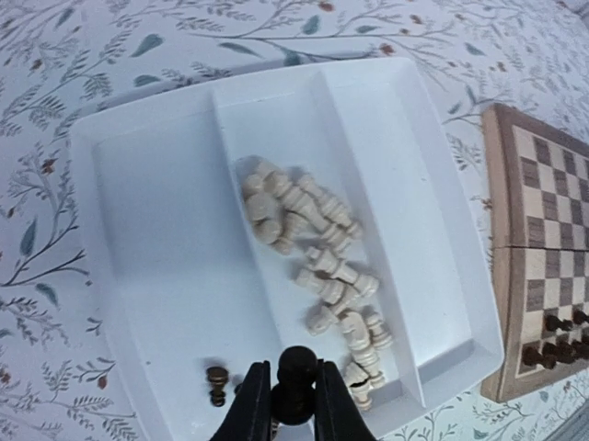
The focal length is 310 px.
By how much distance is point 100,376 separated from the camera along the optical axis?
0.179 metres

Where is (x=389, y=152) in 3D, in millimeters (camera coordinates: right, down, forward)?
(79, -52, 242)

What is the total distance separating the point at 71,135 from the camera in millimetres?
169

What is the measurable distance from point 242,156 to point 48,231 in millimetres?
162

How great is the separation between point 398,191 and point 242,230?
0.123 meters

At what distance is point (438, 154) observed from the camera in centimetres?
22.7

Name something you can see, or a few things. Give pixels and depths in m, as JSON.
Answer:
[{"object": "white tray", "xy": [433, 175], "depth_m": 0.240}]

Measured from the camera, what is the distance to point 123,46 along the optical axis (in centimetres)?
22.1

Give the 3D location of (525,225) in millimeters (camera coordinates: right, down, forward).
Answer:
(214, 8, 232)

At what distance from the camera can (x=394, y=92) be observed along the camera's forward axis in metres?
0.252

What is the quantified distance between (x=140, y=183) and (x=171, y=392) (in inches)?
5.92

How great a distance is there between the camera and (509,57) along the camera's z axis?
1.002 feet

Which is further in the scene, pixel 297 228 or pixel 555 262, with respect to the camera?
pixel 555 262

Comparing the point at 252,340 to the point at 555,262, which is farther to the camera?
the point at 555,262

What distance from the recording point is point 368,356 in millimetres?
199

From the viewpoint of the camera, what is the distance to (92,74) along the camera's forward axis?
0.212m

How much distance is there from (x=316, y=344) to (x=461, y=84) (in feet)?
0.941
